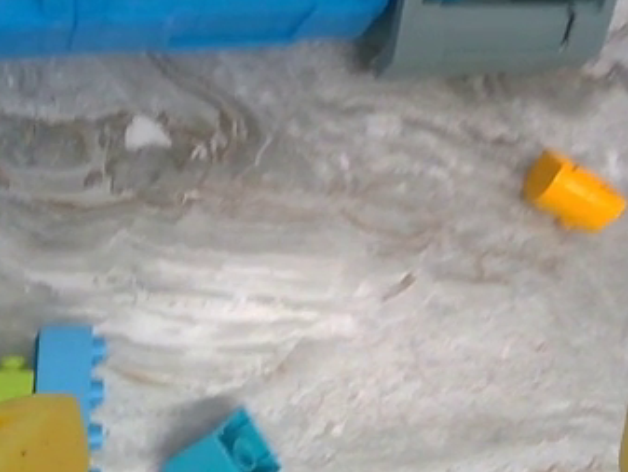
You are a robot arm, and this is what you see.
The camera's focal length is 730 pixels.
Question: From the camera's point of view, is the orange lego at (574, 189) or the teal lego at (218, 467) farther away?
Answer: the orange lego

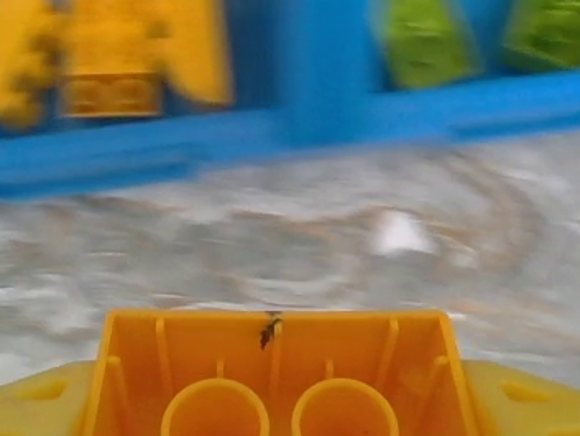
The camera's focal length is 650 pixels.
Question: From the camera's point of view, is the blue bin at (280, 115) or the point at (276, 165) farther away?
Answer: the point at (276, 165)

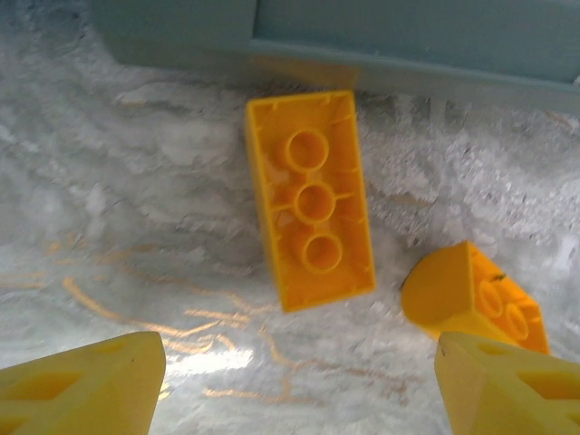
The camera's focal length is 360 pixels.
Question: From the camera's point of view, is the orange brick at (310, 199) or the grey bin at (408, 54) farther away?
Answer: the orange brick

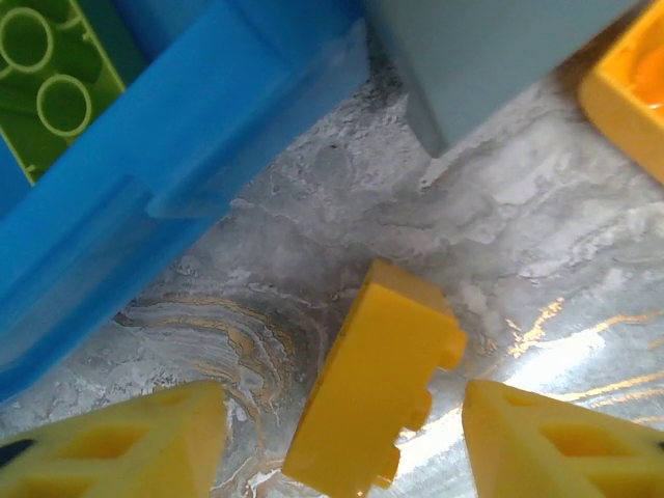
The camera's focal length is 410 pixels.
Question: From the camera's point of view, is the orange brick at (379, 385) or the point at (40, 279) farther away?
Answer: the orange brick at (379, 385)

